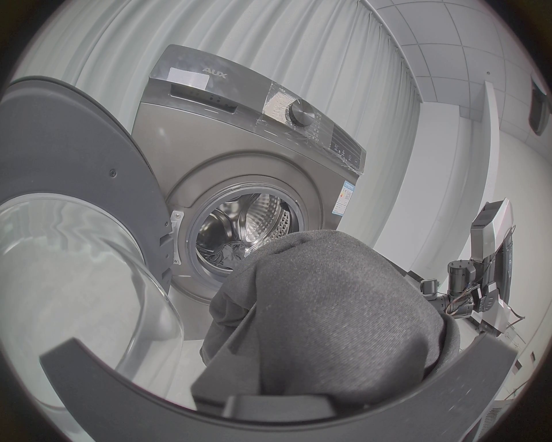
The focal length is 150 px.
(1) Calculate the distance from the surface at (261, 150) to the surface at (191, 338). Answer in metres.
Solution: Around 0.668 m.
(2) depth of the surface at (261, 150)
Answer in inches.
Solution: Around 11.2 in.
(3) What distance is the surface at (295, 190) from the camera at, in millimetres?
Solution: Around 374 mm.
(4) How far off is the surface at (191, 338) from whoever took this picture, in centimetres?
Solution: Around 42.4 cm.
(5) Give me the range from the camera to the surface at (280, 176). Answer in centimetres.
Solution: Around 33.8 cm.
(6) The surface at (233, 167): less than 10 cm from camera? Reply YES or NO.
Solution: NO.
